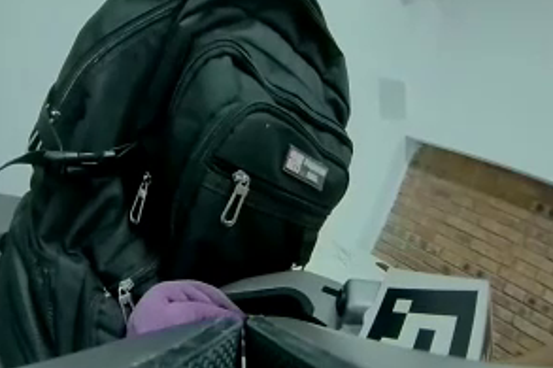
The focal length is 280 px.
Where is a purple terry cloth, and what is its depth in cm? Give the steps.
Location: (184, 301)
Endpoints: (133, 311), (225, 297)
Size in the image = √((225 − 133)² + (311 − 297)²) = 93 px
Actual size ≈ 7.2 cm
Distance = focal length × actual size / size in the image = 280 × 7.2 / 93 = 21.7 cm
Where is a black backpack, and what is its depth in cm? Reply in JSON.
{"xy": [191, 150], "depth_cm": 20.4}
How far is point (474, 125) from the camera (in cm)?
115.6
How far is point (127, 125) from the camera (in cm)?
23.7
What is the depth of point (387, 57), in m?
1.341
